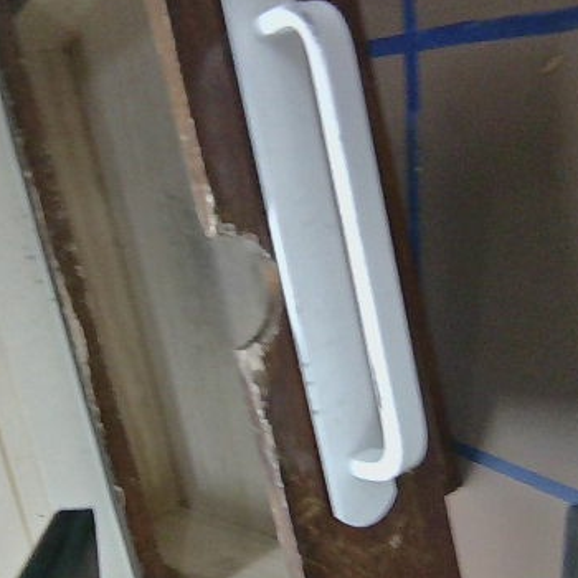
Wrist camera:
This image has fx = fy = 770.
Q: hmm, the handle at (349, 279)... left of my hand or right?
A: Easy: right.
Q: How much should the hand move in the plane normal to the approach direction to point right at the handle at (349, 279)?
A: Move 0.5in to the right and 1.3in up.
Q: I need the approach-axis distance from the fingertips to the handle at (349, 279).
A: 4.3in from the fingertips.
